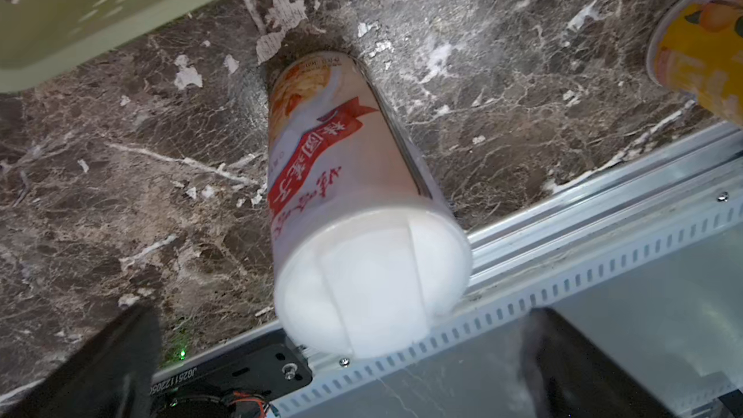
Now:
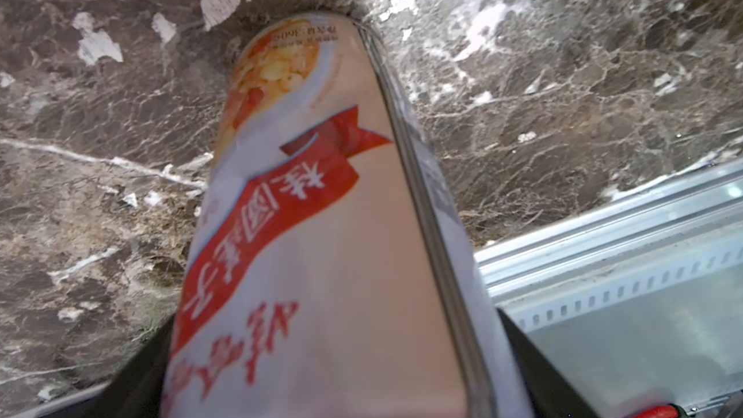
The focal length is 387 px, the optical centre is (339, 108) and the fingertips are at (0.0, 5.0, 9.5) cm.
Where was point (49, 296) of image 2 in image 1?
[115, 282]
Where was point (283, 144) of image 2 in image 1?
[318, 117]
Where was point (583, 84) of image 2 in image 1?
[513, 99]
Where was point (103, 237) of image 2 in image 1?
[166, 226]
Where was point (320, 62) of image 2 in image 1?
[332, 77]
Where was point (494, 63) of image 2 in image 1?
[448, 84]
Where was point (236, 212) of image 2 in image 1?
[298, 149]
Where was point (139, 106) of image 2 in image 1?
[208, 118]
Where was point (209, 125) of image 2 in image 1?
[254, 132]
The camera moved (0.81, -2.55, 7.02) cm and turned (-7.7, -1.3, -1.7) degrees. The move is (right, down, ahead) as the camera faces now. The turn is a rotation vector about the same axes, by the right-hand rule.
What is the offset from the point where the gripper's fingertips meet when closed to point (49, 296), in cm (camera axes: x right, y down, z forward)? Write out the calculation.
In image 1: (115, 282)
Lens distortion: small
Corrected for the turn = (115, 282) rotated by (7.7, 1.3, 1.7) degrees = (133, 215)
Parallax in x = 133 − 49 = 84 px
Pixels from centre = 133 − 339 = -206 px
Depth = (focal length × move right − pixels from centre × move ahead) / parallax = (387 × 0.81 − (-206) × 7.02) / 84 = (313.47 − (-1446.12)) / 84 = 1759.59 / 84 = 20.9 cm
Right of the camera ≈ -15.7 cm
Down from the camera ≈ 9.6 cm
From the fingertips = (right, down, depth) − fingertips = (-15.7, 9.6, 20.9) − (0.0, 5.0, 9.5) = (-15.7, 4.6, 11.4) cm
Would the fingertips close on that exact spot? no
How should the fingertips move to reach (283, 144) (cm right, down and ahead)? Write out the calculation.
In image 1: (318, 117)
Lens distortion: small
Corrected for the turn = (318, 117) rotated by (7.7, 1.3, 1.7) degrees = (327, 64)
Parallax in y = 64 − 144 = -80 px
Pixels from centre = 64 − 108 = -44 px
Depth = (focal length × move down − pixels from centre × move ahead) / parallax = (387 × (-2.55) − (-44) × 7.02) / (-80) = (-986.85 − (-308.88)) / (-80) = -677.97 / (-80) = 8.5 cm
Right of the camera = (x − centre x) × depth / focal length = (283 − 339) × 8.5 / 387 = -1.2 cm
Down from the camera = (y − centre y) × depth / focal length = (144 − 108) × 8.5 / 387 = 0.8 cm
From the fingertips = (right, down, depth) − fingertips = (-1.2, 0.8, 8.5) − (0.0, 5.0, 9.5) = (-1.2, -4.2, -1.0) cm
Would the fingertips close on that exact spot? no
